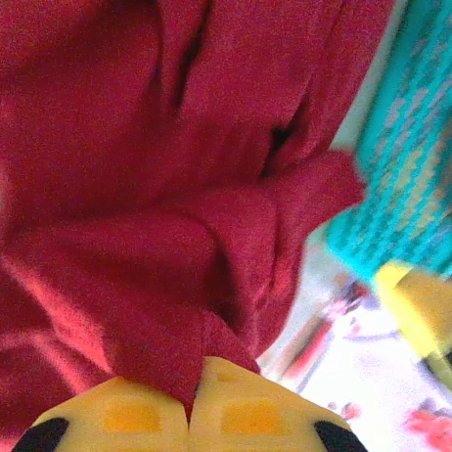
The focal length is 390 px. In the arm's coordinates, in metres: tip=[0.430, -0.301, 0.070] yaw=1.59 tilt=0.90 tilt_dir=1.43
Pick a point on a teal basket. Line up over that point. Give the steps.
Teal basket: at (427, 156)
Where the gripper would land: (58, 262)
Error right in the picture ≈ 0.268 m
Error up in the picture ≈ -0.041 m, ignoring height (the point only appears above the landing spot because of the viewpoint)
Picture right, in the arm's axes = (cos(yaw), sin(yaw)) = (cos(1.59), sin(1.59)) = (-0.019, 1.000)
Picture up, in the arm's axes = (-sin(yaw), cos(yaw)) = (-1.000, -0.019)
Move = error right × picture right + error up × picture up = 0.268 × (-0.019, 1.000) + (-0.041) × (-1.000, -0.019) = (0.036, 0.269) m
Target = tip + move = (0.430, -0.301) + (0.036, 0.269) = (0.466, -0.032) m
Length of the move = √(0.036² + 0.269²) = 0.271 m
Lined up before moving (within 0.02 m)? 0.271 ≥ 0.02, so no
